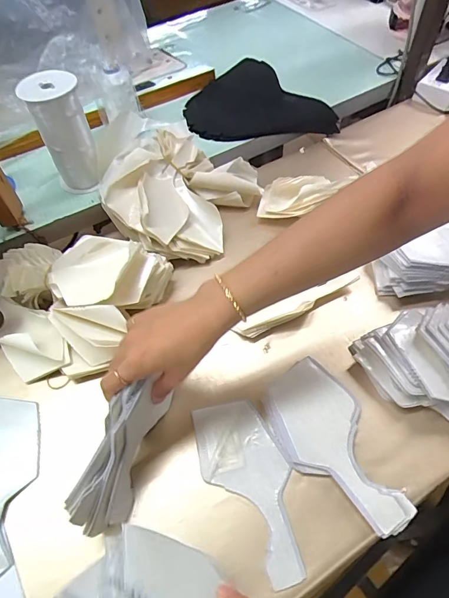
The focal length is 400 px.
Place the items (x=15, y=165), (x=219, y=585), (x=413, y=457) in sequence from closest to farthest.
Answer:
(x=219, y=585)
(x=413, y=457)
(x=15, y=165)

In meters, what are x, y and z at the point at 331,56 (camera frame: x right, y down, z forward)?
(0.235, -0.532, 0.869)

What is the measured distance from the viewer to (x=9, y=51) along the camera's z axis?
61.6cm

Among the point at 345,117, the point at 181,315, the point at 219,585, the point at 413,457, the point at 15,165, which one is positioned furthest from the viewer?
the point at 345,117

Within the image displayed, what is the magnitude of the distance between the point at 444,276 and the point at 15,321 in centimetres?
56.5

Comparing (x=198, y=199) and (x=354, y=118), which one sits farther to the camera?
(x=354, y=118)

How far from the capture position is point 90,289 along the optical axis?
48.5 cm

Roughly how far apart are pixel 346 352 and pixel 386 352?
0.165 feet

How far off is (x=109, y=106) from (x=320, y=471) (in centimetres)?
63.1

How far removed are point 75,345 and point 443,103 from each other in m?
0.79

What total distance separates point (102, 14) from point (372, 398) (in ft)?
2.56

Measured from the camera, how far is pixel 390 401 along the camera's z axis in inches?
18.08

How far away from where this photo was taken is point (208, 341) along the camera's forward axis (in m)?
0.36

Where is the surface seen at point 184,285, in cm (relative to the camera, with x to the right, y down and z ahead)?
(-5.8, -2.0, 56.7)

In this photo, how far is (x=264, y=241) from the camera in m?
0.61

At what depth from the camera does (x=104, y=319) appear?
47.7 cm

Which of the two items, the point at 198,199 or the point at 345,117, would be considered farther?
the point at 345,117

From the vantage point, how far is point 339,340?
0.51 meters

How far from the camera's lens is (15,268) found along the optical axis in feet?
1.62

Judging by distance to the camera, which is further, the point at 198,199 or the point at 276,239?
the point at 198,199

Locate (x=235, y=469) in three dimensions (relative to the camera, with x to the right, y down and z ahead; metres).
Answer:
(0.012, 0.183, 0.424)

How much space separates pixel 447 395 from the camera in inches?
16.84

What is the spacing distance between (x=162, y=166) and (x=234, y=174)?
4.42 inches
